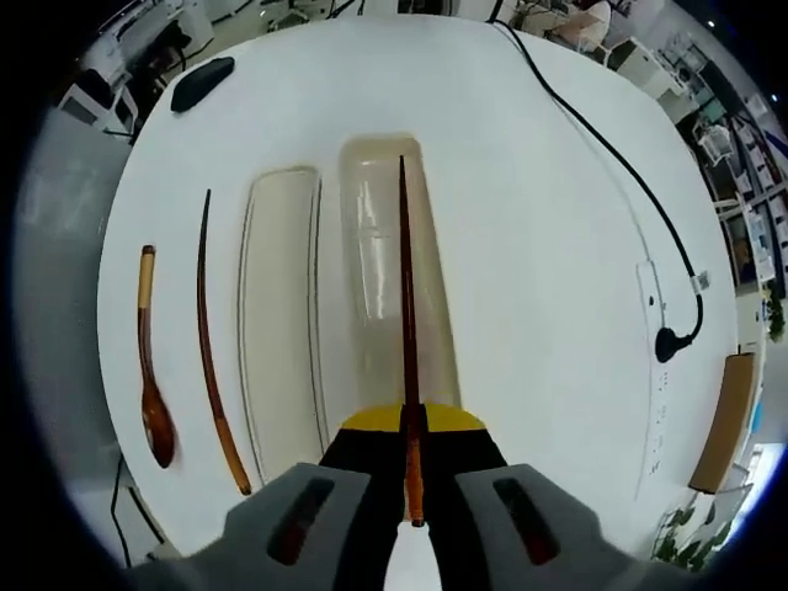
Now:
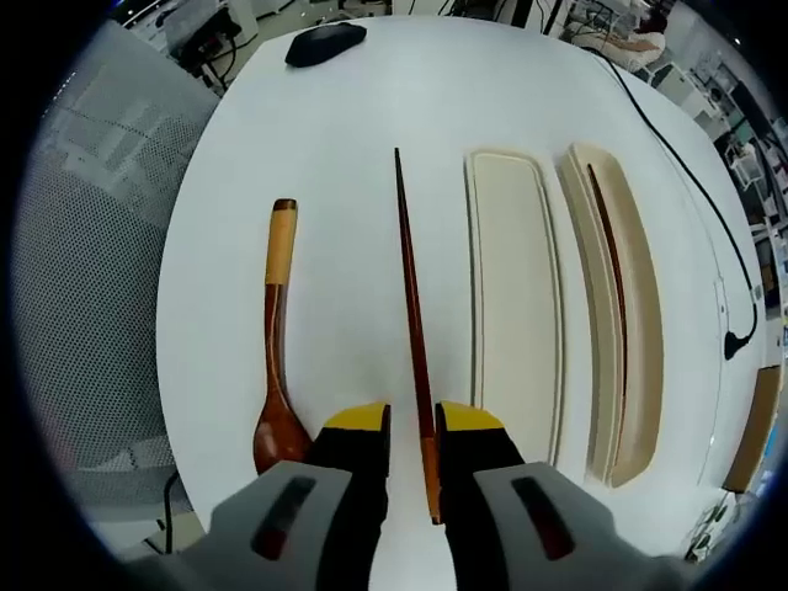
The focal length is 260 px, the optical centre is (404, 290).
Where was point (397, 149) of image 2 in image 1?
[210, 191]
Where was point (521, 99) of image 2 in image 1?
[340, 98]
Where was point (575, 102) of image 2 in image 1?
[419, 80]
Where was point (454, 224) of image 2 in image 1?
[232, 248]
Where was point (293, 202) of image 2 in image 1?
[151, 247]
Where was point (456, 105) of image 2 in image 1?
[266, 129]
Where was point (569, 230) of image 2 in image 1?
[339, 229]
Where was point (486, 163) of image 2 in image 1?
[269, 183]
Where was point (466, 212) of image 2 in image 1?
[242, 235]
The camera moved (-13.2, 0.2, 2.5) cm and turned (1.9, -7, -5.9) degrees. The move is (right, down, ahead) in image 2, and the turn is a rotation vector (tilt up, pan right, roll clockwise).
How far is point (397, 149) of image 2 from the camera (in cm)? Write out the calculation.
Same point in image 1: (210, 191)
Lens distortion: too large to triangulate
Estimated depth ≈ 16.1 cm
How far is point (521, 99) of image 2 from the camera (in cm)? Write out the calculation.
Same point in image 1: (340, 98)
Lens distortion: too large to triangulate
Estimated depth ≈ 18.3 cm
